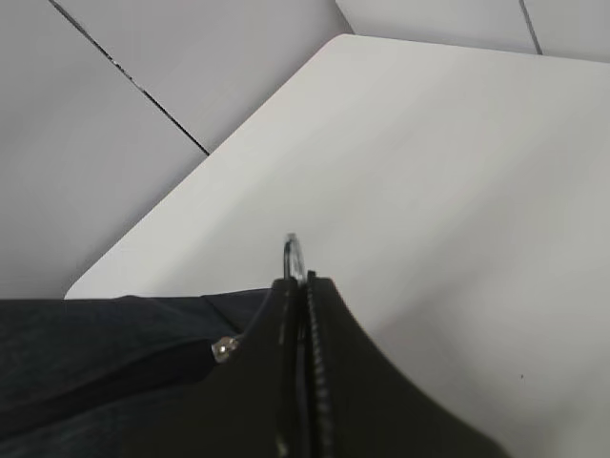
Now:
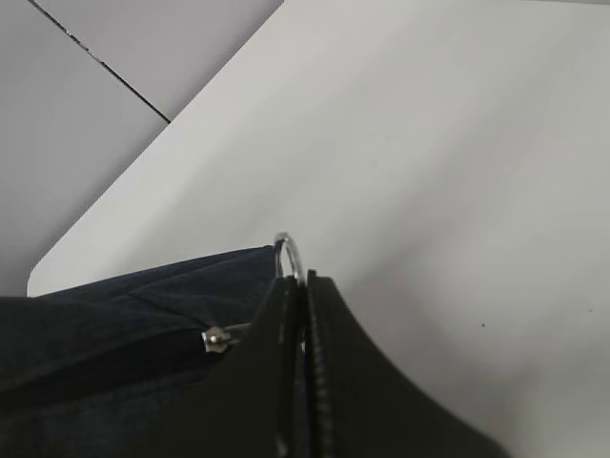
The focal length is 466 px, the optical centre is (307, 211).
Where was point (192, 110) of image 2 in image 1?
[229, 142]
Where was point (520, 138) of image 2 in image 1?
[557, 191]
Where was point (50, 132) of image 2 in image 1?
[96, 158]
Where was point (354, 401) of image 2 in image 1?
on the gripper
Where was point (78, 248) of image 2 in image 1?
[113, 270]
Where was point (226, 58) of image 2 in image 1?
[264, 95]
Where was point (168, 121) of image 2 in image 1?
[207, 153]
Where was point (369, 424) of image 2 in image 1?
on the gripper
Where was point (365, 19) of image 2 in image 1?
[402, 65]
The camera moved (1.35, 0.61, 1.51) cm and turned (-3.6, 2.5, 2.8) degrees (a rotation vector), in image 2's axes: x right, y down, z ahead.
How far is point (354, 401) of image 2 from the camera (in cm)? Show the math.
Same point in image 1: it moves with the camera, so can't triangulate
Estimated depth ≈ 6.8 cm
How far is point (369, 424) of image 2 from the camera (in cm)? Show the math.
Same point in image 1: it moves with the camera, so can't triangulate
Estimated depth ≈ 6.2 cm
